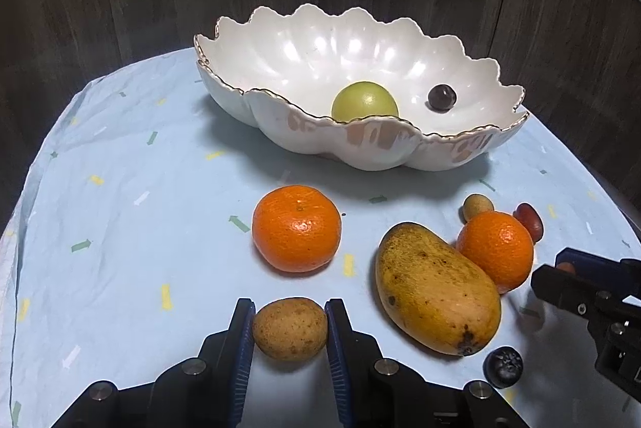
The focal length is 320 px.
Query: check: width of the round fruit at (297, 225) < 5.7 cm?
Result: Yes
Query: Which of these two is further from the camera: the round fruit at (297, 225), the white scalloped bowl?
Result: The white scalloped bowl, I'd say.
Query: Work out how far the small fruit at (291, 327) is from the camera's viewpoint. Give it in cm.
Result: Its depth is about 10.1 cm.
